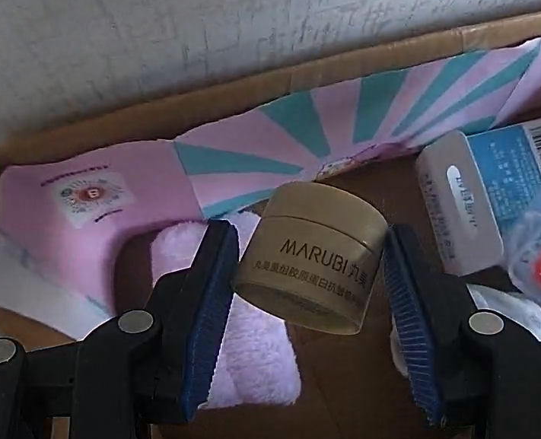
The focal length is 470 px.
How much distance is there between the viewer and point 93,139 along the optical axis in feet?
0.47

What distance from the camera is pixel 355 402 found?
0.21 metres

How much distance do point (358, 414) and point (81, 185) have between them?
0.16m

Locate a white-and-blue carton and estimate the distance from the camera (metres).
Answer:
(494,199), 0.198 metres

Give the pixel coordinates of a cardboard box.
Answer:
[68, 150]

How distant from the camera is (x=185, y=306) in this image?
87 mm

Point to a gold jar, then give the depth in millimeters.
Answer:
(311, 256), 108 millimeters

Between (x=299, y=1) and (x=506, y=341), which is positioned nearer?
(x=506, y=341)

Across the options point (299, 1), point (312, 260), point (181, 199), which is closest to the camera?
point (312, 260)

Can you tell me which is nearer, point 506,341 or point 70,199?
point 506,341

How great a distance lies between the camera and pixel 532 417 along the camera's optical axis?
0.180 feet

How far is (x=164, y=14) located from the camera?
0.12 m

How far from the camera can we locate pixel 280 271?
10.7 cm

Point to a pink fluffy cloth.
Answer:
[254, 351]

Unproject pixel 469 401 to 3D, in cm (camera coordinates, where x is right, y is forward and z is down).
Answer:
(3.0, 6.6, 3.0)

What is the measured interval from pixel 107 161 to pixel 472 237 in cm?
15.6

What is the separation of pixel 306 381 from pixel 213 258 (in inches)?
5.10

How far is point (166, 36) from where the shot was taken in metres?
0.13

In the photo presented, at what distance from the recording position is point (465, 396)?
0.216ft

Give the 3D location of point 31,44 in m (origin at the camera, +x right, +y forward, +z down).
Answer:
(-0.069, 0.114, -0.046)

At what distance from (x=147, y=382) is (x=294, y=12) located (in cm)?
11.9
